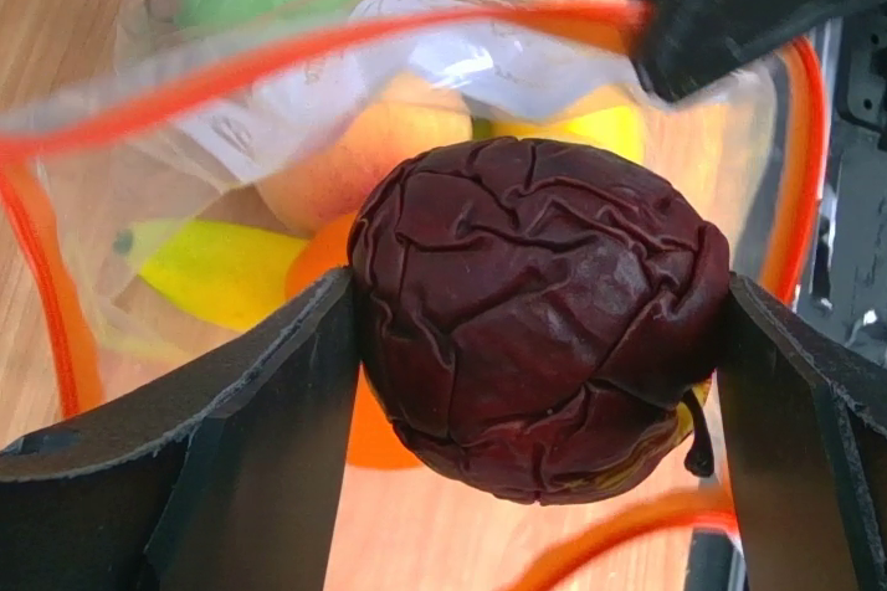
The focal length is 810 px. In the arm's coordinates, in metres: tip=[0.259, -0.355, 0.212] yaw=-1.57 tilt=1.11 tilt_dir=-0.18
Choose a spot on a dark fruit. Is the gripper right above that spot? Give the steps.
Dark fruit: pixel (537, 257)
Spot straight below the gripper: (541, 295)
Offset right in the picture ≈ -0.011 m
Offset up in the picture ≈ 0.003 m
Picture right, in the arm's axes = (cos(yaw), sin(yaw)) = (cos(-1.57), sin(-1.57)) = (0.001, -1.000)
Picture up, in the arm's axes = (-sin(yaw), cos(yaw)) = (1.000, 0.001)
Move = offset right * picture right + offset up * picture up = -0.011 * (0.001, -1.000) + 0.003 * (1.000, 0.001) = (0.003, 0.011) m
New position = tip + move = (0.259, -0.355) + (0.003, 0.011) = (0.262, -0.344) m
Length of the move = sqrt(0.003^2 + 0.011^2) = 0.011 m
Lined up (within 0.02 m)? 0.011 < 0.02, so yes
